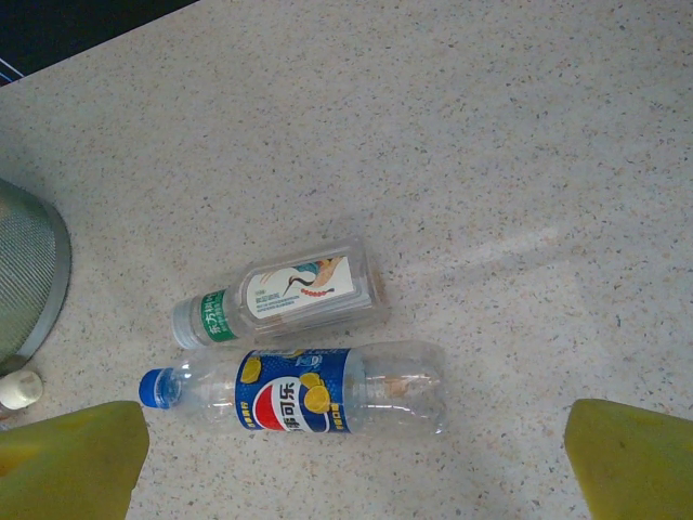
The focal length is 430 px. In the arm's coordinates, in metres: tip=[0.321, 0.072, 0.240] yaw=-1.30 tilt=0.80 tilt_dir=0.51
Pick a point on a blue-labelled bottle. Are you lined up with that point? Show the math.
Blue-labelled bottle: pixel (376, 389)
Going straight down, the gripper lands at: (433, 407)
Error right in the image ≈ -0.042 m
Error up in the image ≈ 0.014 m
Image right, in the arm's axes = (cos(yaw), sin(yaw)) = (cos(-1.30), sin(-1.30)) = (0.267, -0.964)
Image up, in the arm's axes = (-sin(yaw), cos(yaw)) = (0.964, 0.267)
Move = error right × image right + error up × image up = -0.042 × (0.267, -0.964) + 0.014 × (0.964, 0.267) = (0.002, 0.044) m
Goal = tip + move = (0.321, 0.072) + (0.002, 0.044) = (0.323, 0.116) m
Distance to move = √(0.002² + 0.044²) = 0.044 m
Lined up (within 0.02 m)? 0.044 ≥ 0.02, so no
